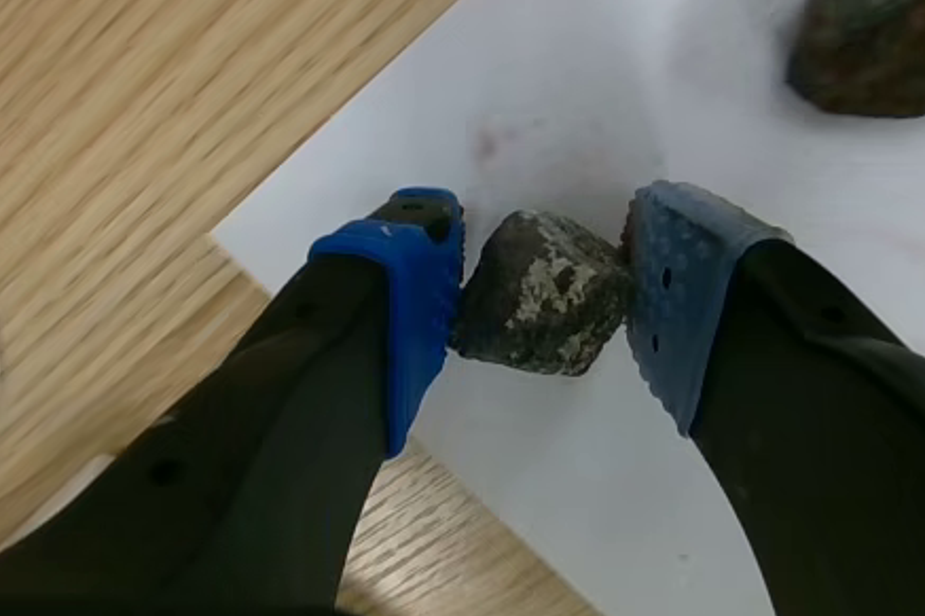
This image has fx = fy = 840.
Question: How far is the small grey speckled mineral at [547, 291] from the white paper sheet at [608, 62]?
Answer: roughly 3.2 cm

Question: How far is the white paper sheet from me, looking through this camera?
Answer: About 11.1 cm from the camera.

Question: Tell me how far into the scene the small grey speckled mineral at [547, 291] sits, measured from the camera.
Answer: It's 11.3 cm away.

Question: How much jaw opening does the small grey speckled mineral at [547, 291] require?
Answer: roughly 2.3 cm

